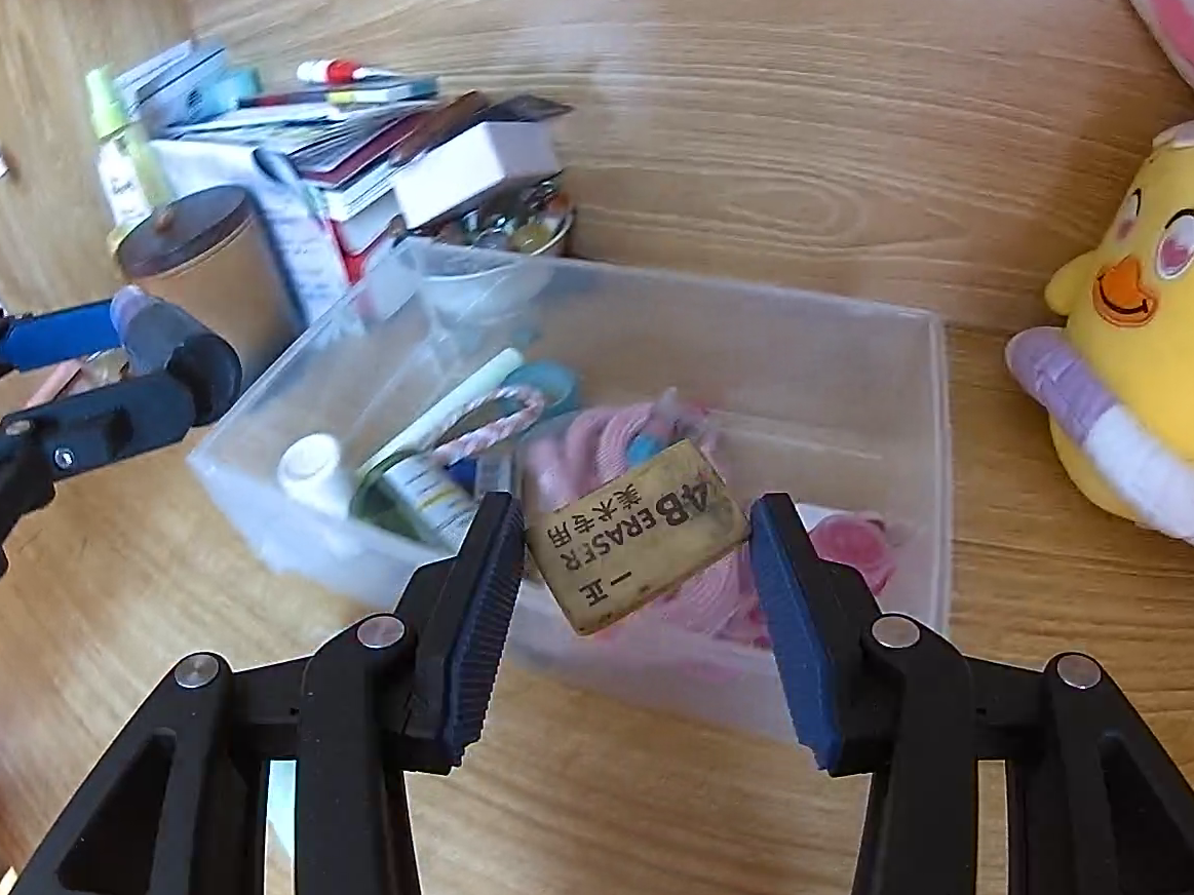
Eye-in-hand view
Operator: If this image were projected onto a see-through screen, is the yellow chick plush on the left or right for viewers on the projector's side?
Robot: right
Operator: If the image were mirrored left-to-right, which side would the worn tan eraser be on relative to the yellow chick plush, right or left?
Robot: right
